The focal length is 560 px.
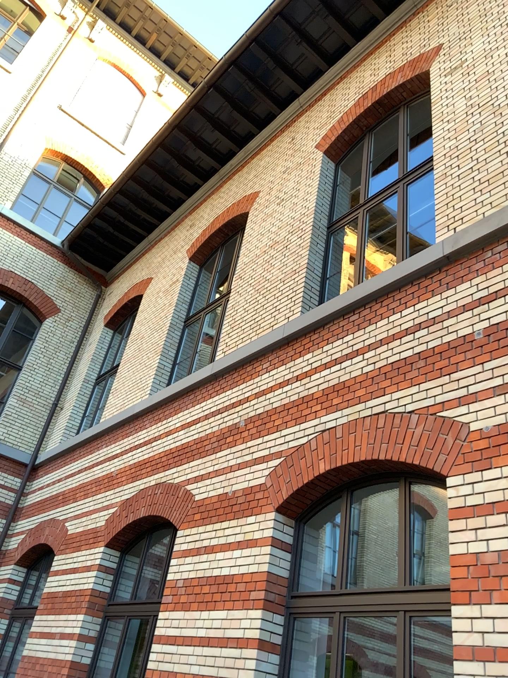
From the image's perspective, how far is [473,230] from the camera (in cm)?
447

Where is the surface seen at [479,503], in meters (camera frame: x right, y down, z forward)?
(1.37, 1.04, 3.41)

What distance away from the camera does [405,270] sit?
4.95m

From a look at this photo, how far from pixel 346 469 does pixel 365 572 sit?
2.55ft

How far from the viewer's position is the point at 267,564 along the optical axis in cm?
464

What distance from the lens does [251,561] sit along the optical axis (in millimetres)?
4828

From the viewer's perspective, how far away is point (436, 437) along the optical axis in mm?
3953

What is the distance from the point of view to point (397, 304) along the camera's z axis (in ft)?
16.2

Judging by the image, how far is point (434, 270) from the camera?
15.8 feet

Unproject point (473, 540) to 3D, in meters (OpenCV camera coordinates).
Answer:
(1.31, 1.24, 3.35)

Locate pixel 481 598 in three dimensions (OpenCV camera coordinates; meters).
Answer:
(1.27, 1.48, 3.13)

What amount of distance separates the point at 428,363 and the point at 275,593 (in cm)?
221

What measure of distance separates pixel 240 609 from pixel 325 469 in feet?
4.69

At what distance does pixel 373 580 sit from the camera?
4.22 m

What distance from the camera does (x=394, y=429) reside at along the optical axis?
169 inches
